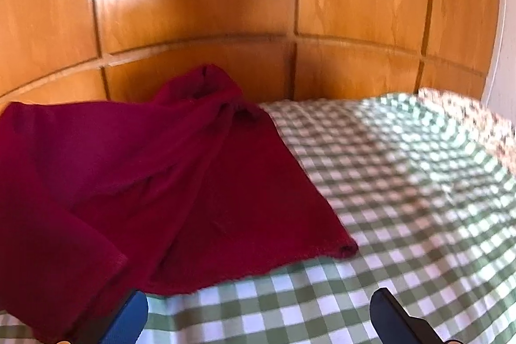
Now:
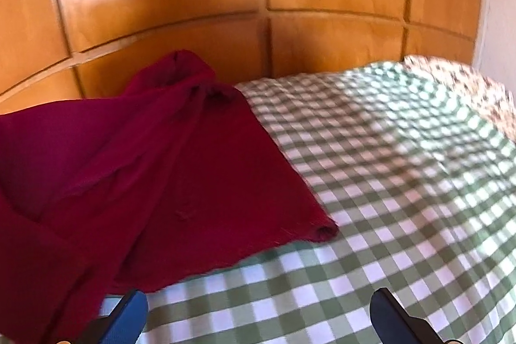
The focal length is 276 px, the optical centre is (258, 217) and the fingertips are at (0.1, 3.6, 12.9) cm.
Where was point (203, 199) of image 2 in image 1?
[235, 211]
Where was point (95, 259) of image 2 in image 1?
[130, 258]
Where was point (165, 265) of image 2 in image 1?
[199, 269]
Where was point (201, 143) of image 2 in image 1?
[230, 159]
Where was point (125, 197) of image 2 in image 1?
[158, 202]
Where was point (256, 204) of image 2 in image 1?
[285, 220]
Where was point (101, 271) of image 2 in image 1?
[136, 270]
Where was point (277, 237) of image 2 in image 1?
[305, 251]
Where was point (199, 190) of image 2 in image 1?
[230, 203]
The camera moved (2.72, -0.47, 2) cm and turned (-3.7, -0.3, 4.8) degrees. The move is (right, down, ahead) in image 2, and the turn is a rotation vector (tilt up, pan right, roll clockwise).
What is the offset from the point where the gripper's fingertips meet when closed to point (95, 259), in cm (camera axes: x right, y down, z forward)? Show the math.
Same point in image 1: (130, 258)
Lens distortion: too large to triangulate
Estimated depth ≈ 17.7 cm
Right of the camera ≈ -12.1 cm
Down from the camera ≈ 3.1 cm
From the fingertips = (right, down, depth) - fingertips = (-12.1, 3.1, 17.7) - (0.1, 3.6, 12.9) = (-12.2, -0.5, 4.8) cm
Is that point where the fingertips would close? no
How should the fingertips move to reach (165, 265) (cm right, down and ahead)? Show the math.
Same point in image 1: (199, 269)
Lens distortion: too large to triangulate
Estimated depth ≈ 19.2 cm
Right of the camera ≈ -6.8 cm
Down from the camera ≈ 3.6 cm
From the fingertips = (right, down, depth) - fingertips = (-6.8, 3.6, 19.2) - (0.1, 3.6, 12.9) = (-6.9, 0.0, 6.3) cm
Is that point where the fingertips would close? no
